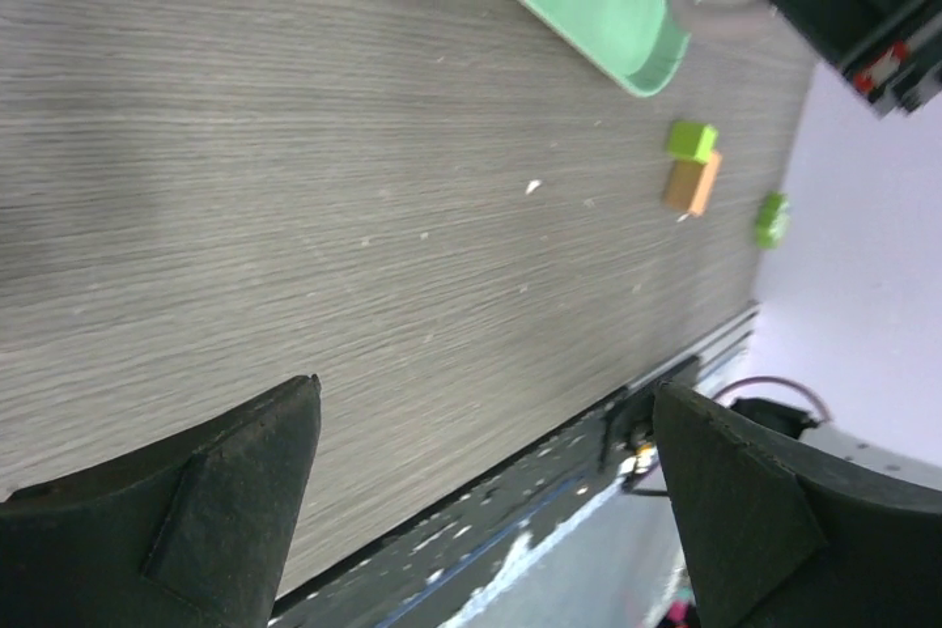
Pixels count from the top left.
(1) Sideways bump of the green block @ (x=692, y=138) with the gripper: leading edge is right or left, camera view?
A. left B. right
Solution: B. right
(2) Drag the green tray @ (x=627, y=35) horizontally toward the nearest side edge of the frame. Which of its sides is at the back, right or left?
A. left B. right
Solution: A. left
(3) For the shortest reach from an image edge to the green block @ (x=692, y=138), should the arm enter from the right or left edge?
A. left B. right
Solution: B. right
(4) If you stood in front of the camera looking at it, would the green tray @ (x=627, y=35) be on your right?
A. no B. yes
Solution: A. no
